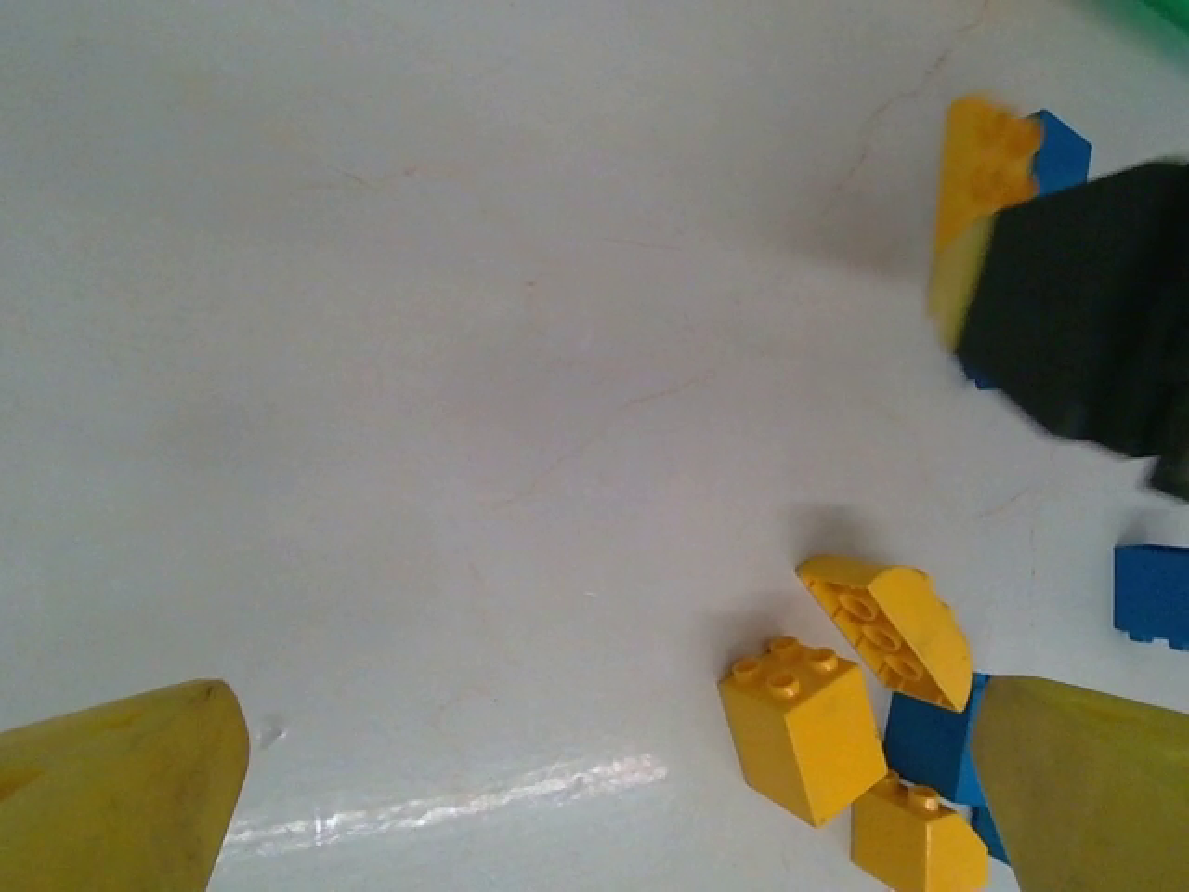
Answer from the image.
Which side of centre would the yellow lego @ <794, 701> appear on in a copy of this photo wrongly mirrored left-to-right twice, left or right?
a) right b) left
a
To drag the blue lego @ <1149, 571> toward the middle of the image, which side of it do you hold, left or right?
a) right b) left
b
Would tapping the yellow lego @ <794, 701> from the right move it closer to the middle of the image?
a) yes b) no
a
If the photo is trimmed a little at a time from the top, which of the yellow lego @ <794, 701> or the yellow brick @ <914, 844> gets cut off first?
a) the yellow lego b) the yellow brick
a
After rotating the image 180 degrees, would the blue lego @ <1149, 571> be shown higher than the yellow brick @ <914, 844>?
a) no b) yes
a
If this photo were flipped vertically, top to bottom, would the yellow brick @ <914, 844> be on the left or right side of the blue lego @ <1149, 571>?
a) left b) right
a
